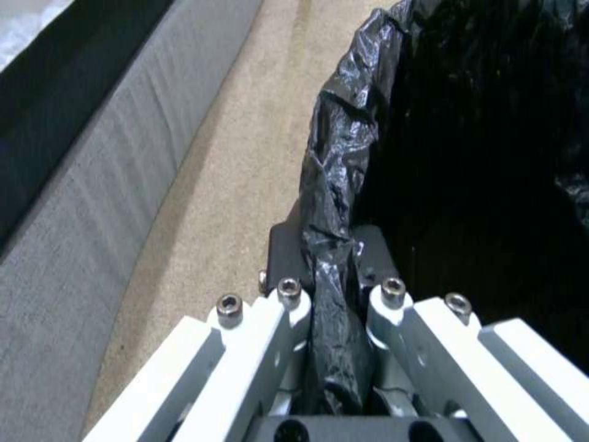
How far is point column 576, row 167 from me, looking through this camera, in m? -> 0.17
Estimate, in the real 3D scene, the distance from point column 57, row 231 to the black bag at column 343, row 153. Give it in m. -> 0.34
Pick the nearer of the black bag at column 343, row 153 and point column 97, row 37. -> black bag at column 343, row 153
